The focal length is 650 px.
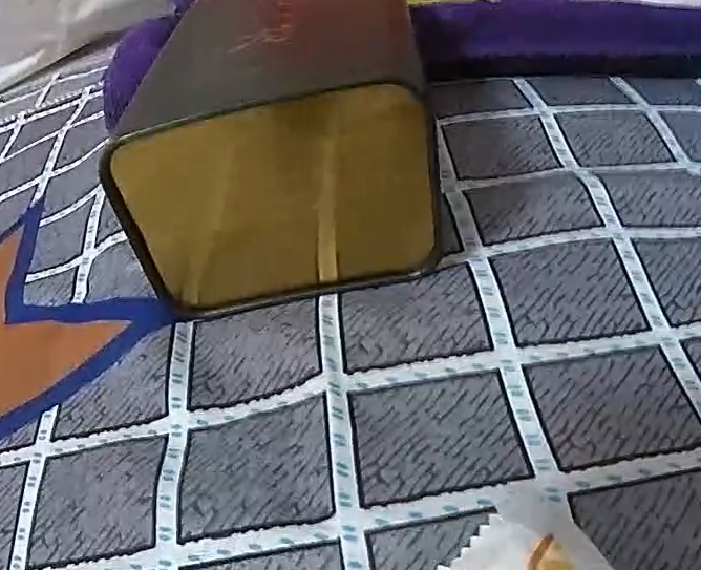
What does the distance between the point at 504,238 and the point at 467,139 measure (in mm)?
58

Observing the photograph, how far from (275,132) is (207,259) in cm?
4.4

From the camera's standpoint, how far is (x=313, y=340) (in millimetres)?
169

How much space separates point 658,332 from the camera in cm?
15.4

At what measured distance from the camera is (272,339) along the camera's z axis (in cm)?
17.2

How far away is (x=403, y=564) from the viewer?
12.0 centimetres

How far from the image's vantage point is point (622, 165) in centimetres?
21.1

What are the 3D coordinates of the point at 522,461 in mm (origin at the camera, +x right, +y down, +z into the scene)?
(37, 38, 132)

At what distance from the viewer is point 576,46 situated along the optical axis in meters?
0.250

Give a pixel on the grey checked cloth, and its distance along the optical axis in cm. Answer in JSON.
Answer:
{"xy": [595, 379], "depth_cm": 14.6}

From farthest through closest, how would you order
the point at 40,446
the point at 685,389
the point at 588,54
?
1. the point at 588,54
2. the point at 40,446
3. the point at 685,389

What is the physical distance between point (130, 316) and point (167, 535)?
7.6cm

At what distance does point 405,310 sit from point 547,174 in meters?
0.077

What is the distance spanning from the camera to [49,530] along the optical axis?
0.462ft

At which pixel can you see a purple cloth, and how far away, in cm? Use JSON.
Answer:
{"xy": [552, 24], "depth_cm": 24.6}

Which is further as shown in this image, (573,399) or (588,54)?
(588,54)

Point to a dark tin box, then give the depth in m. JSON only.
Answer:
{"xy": [279, 169], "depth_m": 0.156}

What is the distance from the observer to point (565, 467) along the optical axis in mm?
130

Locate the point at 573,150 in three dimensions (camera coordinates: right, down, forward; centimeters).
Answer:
(7.6, -5.1, 21.9)

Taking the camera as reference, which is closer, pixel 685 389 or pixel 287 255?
pixel 685 389
